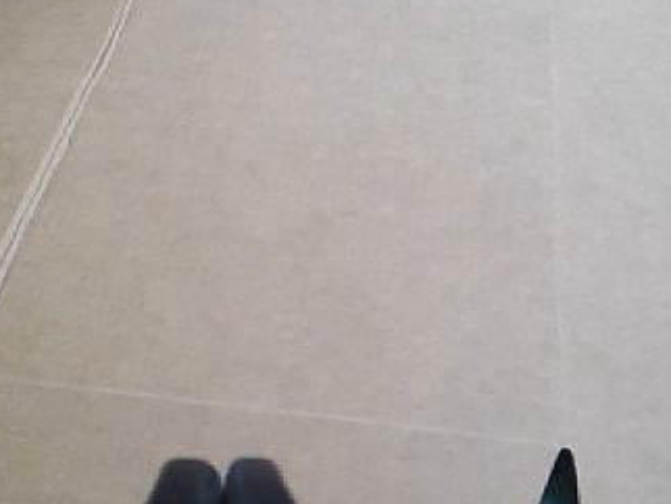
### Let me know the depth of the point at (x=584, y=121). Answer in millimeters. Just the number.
407

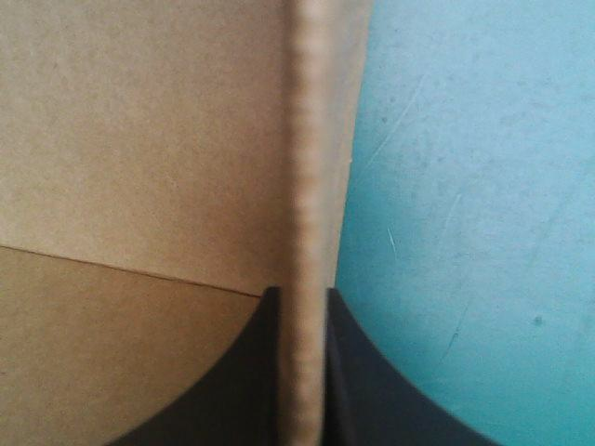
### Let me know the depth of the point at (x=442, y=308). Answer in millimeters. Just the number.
219

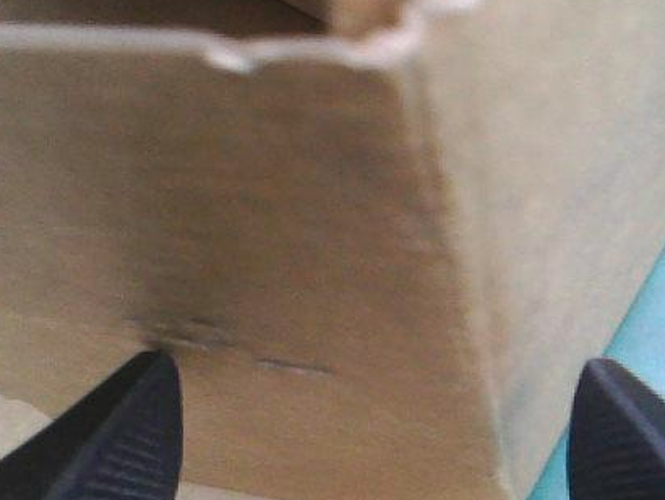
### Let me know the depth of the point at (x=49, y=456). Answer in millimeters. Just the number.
90

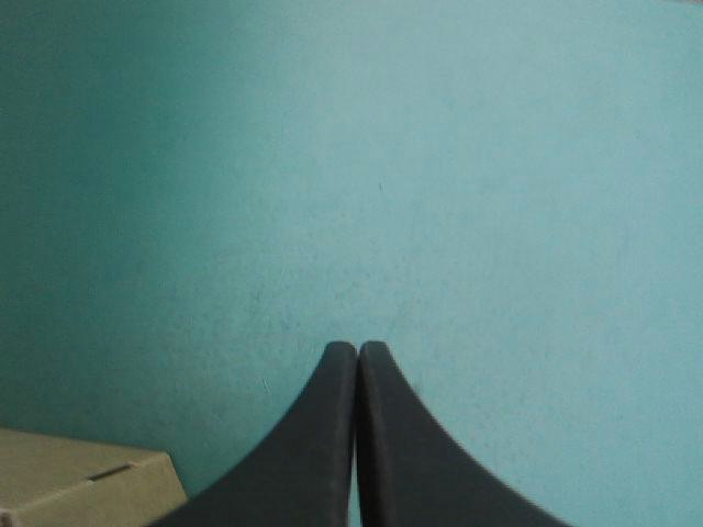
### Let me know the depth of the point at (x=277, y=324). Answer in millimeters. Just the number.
358

